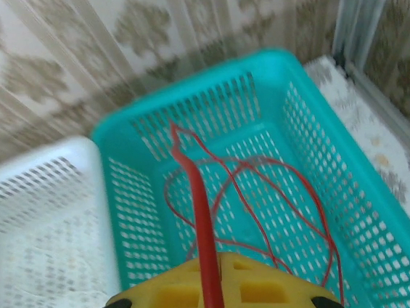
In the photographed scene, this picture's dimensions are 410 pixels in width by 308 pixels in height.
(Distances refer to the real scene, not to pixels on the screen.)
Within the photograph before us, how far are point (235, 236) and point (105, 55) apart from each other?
0.892 feet

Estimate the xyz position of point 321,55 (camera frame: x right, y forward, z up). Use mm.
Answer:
(195, 468, 164)

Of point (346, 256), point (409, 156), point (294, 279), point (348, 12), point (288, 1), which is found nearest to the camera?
point (294, 279)

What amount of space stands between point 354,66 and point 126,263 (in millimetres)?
431

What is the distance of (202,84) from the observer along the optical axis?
350mm

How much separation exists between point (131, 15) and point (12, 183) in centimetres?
25.5

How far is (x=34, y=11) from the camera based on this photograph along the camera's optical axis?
28.5 cm

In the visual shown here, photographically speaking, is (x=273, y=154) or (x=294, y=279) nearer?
(x=294, y=279)

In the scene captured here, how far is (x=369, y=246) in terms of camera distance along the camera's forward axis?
0.867 feet

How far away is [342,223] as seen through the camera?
1.003ft

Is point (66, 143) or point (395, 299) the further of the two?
point (66, 143)

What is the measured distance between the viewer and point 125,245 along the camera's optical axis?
0.288 m

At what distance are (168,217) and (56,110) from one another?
207mm

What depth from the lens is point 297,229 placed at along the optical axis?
1.100ft

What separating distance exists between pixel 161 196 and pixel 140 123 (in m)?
0.106

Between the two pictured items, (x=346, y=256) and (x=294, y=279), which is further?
(x=346, y=256)

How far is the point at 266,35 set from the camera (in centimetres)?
40.0

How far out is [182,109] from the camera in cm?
36.8

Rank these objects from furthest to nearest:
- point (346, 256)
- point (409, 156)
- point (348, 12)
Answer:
point (348, 12) → point (409, 156) → point (346, 256)

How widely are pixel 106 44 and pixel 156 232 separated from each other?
0.764ft

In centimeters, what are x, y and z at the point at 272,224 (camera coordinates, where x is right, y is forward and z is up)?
(8.5, 34.6, -8.7)

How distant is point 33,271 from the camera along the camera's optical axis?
0.394 m

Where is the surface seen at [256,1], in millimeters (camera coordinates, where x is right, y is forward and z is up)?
(64, 353, 191)
